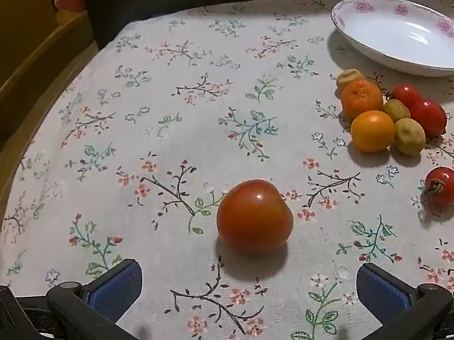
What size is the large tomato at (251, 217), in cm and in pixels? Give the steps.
True size ≈ 4.2 cm
Edge pixels: (233, 187), (272, 251)
Apparent size = √((272 - 233)² + (251 - 187)²) = 75 px
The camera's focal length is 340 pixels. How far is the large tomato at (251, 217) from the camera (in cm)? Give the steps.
Depth = focal length × true size / apparent size = 340 × 4.2 / 75 = 19.0 cm
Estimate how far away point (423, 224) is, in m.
0.210
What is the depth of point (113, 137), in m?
0.266
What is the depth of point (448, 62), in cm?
31.9
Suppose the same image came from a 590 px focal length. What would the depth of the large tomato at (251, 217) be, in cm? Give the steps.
Depth = focal length × true size / apparent size = 590 × 4.2 / 75 = 33.0 cm
